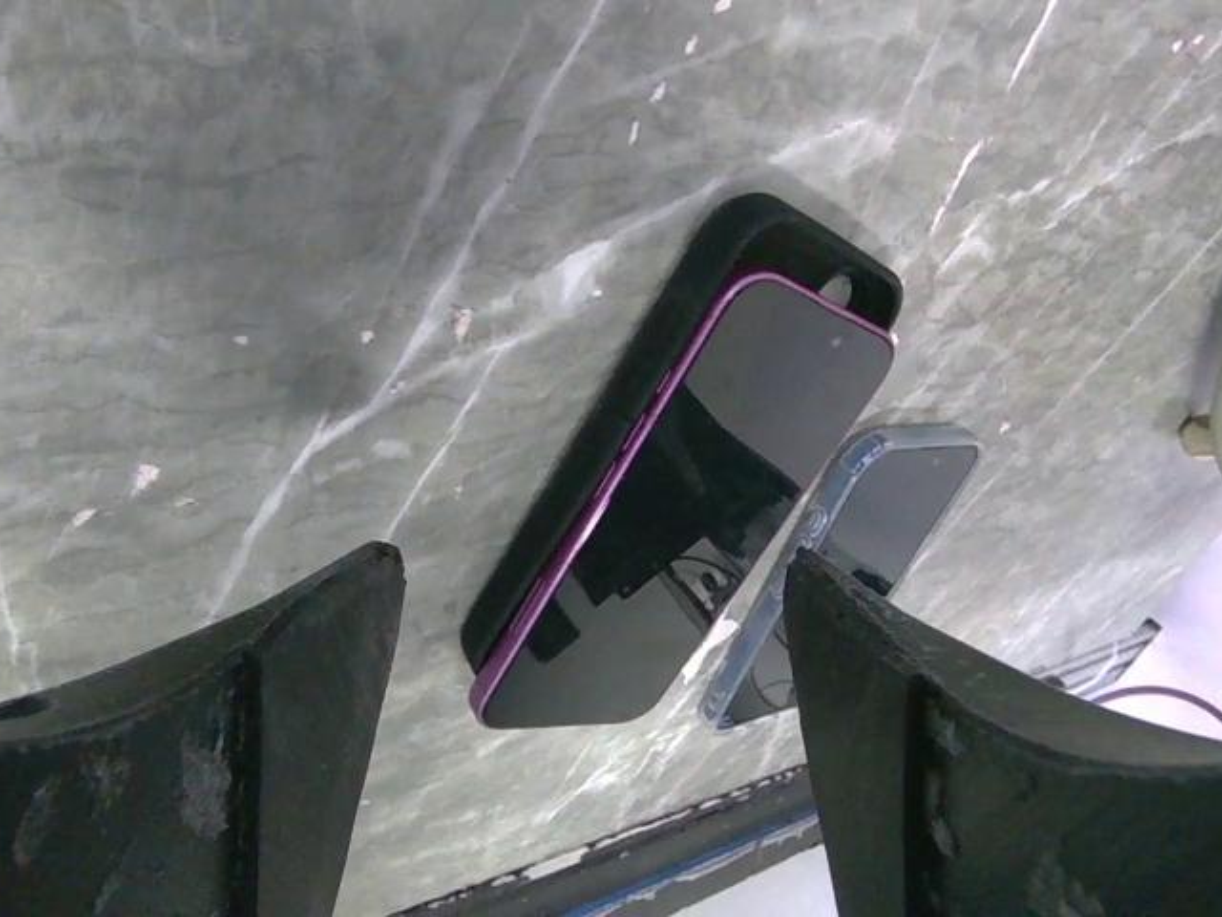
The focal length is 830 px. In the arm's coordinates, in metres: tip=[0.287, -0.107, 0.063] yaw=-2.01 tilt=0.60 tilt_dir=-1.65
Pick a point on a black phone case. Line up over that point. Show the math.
Black phone case: pixel (758, 234)
Spot straight below the gripper: (464, 408)
Error right in the picture ≈ 0.068 m
Error up in the picture ≈ 0.032 m
Picture right, in the arm's axes = (cos(yaw), sin(yaw)) = (cos(-2.01), sin(-2.01)) = (-0.425, -0.905)
Picture up, in the arm's axes = (-sin(yaw), cos(yaw)) = (0.905, -0.425)
Move = error right × picture right + error up × picture up = 0.068 × (-0.425, -0.905) + 0.032 × (0.905, -0.425) = (0.000, -0.075) m
New position = tip + move = (0.287, -0.107) + (0.000, -0.075) = (0.287, -0.182) m
Distance to move = √(0.000² + (-0.075)²) = 0.075 m
Lined up to begin with (within 0.02 m)? 0.075 ≥ 0.02, so no
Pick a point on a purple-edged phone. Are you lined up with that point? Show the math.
Purple-edged phone: pixel (770, 386)
Spot straight below the gripper: (464, 408)
Error right in the picture ≈ 0.074 m
Error up in the picture ≈ -0.009 m (as if seen from straight overhead; perspective puts the point's pixel above the landing spot)
Picture right, in the arm's axes = (cos(yaw), sin(yaw)) = (cos(-2.01), sin(-2.01)) = (-0.425, -0.905)
Picture up, in the arm's axes = (-sin(yaw), cos(yaw)) = (0.905, -0.425)
Move = error right × picture right + error up × picture up = 0.074 × (-0.425, -0.905) + (-0.009) × (0.905, -0.425) = (-0.040, -0.063) m
New position = tip + move = (0.287, -0.107) + (-0.040, -0.063) = (0.247, -0.170) m
Distance to move = √((-0.040)² + (-0.063)²) = 0.075 m
Lined up (within 0.02 m)? 0.075 ≥ 0.02, so no
